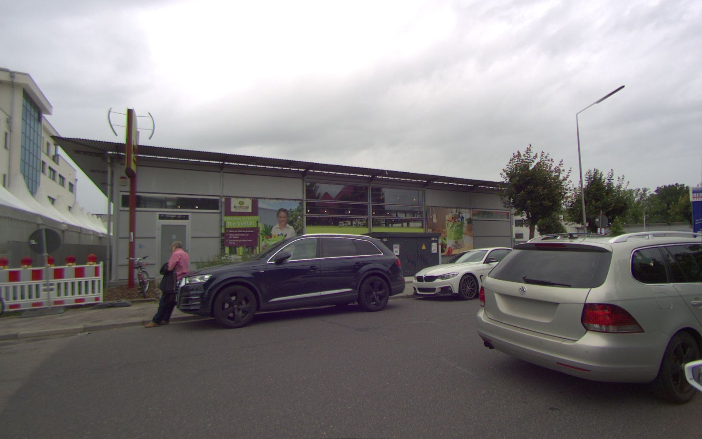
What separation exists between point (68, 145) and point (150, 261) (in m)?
4.86

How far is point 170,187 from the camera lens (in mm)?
14591

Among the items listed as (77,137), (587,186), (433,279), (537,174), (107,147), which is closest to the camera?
(433,279)

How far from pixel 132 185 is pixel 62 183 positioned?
47.6 meters

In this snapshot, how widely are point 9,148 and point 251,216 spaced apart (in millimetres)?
27695

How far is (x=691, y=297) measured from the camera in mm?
3317

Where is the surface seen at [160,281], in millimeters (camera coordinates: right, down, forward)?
(-3854, 1129, 7187)

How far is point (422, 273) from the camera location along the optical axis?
9983 mm

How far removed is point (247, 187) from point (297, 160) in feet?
8.28

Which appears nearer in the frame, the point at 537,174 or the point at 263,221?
the point at 263,221

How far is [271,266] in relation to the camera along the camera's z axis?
6.98m

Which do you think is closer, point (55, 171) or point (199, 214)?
point (199, 214)

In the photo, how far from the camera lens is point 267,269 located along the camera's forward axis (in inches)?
274

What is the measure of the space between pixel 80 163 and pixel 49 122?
3623cm

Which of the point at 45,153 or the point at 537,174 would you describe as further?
the point at 45,153

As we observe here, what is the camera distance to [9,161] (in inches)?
1159

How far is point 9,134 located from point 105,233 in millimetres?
25894

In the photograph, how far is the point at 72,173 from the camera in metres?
53.5

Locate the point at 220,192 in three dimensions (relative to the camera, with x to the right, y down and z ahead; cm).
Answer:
(-569, -119, 1535)

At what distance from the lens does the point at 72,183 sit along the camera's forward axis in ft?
175

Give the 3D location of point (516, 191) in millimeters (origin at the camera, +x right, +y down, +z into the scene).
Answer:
(8769, -1616, 19441)

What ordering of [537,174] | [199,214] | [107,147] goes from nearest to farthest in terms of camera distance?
[107,147]
[199,214]
[537,174]

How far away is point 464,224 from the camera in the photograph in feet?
73.7
